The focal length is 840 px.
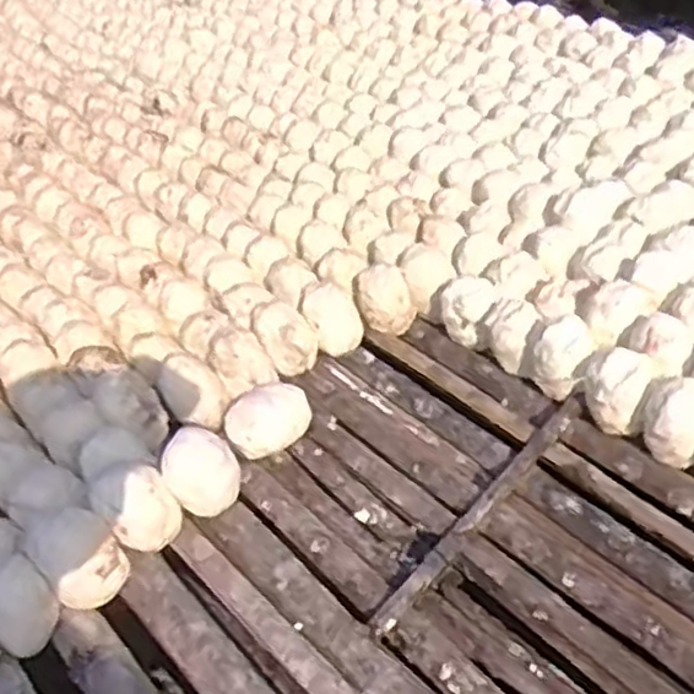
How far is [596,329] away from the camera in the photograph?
1022mm

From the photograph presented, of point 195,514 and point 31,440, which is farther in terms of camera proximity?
point 31,440

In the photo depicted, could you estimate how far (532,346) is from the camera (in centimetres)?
103.8

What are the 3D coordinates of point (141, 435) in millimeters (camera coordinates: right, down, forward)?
(-246, 108, 1041)

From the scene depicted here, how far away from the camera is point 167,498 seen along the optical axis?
93.1cm

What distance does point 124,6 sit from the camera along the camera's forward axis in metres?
2.445

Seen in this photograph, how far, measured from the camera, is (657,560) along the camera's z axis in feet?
2.729

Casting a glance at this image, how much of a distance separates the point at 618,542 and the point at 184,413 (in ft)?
1.786

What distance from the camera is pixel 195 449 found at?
92.4 centimetres

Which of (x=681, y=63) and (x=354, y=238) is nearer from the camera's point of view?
(x=354, y=238)

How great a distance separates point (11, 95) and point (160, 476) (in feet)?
4.442

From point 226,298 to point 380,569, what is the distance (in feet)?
1.591

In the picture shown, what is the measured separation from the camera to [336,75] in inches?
71.61

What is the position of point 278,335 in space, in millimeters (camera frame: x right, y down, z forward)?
(-88, -15, 1124)

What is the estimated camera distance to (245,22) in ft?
7.152

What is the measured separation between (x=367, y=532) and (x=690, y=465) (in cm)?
37.3

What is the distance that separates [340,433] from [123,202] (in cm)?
65.5

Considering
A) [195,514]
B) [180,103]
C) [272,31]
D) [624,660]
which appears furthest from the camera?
[272,31]

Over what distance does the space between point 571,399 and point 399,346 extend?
26.1 centimetres

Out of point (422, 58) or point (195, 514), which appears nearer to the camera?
point (195, 514)

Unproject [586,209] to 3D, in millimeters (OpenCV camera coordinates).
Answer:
(356, -205, 1225)

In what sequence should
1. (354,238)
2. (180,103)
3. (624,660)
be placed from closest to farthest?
(624,660) < (354,238) < (180,103)

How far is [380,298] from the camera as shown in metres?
1.185
